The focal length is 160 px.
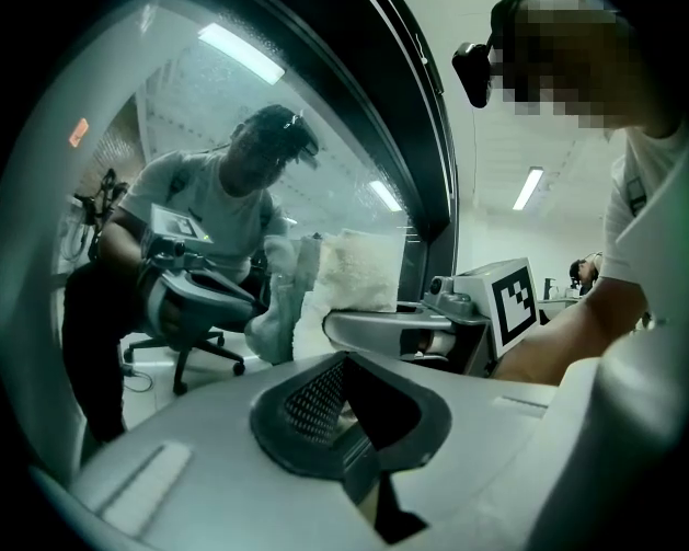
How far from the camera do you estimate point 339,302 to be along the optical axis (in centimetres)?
12.8

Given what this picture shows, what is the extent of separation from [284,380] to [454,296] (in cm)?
14.4

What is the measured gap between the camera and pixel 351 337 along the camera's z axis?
4.87 inches

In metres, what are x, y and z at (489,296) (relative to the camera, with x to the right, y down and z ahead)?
(0.106, 0.015, 0.097)

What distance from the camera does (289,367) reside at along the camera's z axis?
83 mm

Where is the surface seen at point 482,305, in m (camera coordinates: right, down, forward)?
(0.105, 0.023, 0.103)

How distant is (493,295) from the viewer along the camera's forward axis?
3.83 inches

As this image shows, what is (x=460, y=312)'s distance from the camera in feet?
0.372

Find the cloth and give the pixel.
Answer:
[357,270]

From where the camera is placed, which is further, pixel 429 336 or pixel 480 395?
pixel 429 336

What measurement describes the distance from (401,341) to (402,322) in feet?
0.048

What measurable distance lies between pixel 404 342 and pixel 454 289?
81 millimetres

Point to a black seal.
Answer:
(427,138)

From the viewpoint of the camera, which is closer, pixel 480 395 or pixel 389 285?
pixel 480 395

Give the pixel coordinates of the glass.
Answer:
[160, 126]

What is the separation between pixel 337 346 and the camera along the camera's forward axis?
12.5cm

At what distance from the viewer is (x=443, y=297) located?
14.4cm

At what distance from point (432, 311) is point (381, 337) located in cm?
6.2

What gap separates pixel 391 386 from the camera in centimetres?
6.4
